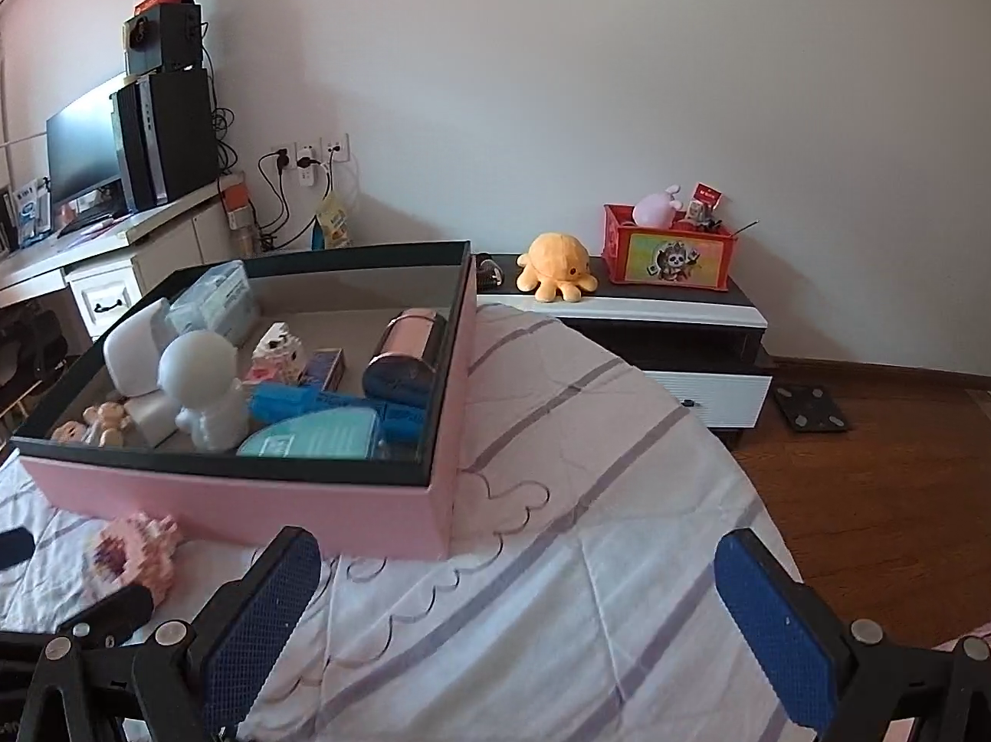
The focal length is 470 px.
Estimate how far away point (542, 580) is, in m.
0.185
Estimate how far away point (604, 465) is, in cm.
23.6
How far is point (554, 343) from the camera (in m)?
0.332
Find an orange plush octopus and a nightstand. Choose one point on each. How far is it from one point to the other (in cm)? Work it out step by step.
Orange plush octopus: at (554, 263), depth ≈ 106.8 cm
Nightstand: at (695, 343), depth ≈ 114.6 cm
Offset in the image plane ≈ 40.9 cm
Depth offset = 114.6 − 106.8 = 7.8 cm
Distance = √(offset in the image plane² + depth offset²) = √(40.9² + 7.8²) = 41.6 cm
